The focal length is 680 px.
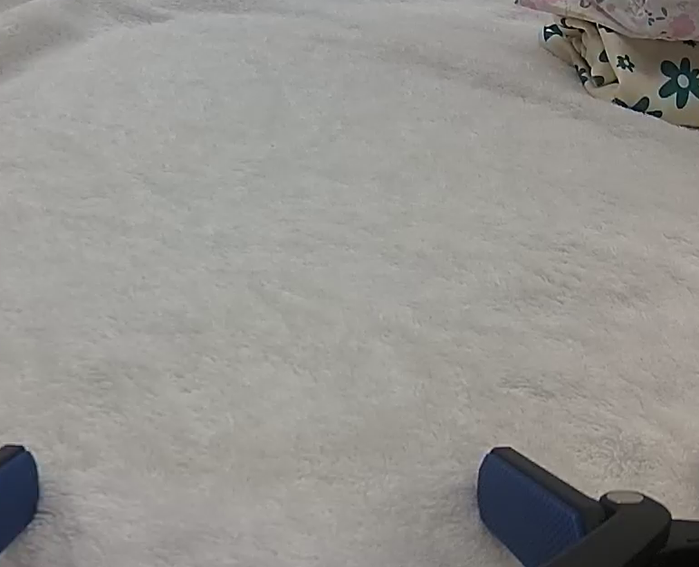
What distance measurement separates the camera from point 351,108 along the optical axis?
1.072ft

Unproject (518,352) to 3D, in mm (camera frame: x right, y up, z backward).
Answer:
(51, -20, -197)

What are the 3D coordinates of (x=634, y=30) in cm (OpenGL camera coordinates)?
(16.6, 14.3, -34.3)

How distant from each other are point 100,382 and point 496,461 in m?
0.105

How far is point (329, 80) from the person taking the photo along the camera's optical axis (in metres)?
0.357

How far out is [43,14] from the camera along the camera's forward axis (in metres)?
0.377

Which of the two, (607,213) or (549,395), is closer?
(549,395)

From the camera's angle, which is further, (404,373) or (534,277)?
(534,277)

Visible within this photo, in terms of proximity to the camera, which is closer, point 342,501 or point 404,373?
point 342,501

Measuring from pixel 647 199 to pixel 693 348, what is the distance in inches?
3.98

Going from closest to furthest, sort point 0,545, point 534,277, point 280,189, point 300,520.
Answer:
point 0,545 → point 300,520 → point 534,277 → point 280,189

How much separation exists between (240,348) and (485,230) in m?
0.109

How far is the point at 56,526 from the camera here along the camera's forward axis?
0.445ft

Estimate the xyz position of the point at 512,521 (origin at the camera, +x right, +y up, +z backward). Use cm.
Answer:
(3.4, -4.8, -13.0)

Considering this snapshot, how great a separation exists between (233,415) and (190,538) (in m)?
0.038

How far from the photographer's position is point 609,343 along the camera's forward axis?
0.205 m

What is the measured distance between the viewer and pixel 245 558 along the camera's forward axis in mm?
136

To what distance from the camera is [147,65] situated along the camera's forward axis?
365mm

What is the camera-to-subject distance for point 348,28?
43.2 centimetres

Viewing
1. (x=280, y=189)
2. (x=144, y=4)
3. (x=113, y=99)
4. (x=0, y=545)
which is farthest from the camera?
(x=144, y=4)

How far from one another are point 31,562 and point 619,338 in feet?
0.596

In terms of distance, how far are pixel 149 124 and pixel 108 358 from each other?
15.7 centimetres

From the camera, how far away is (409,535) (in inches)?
5.71
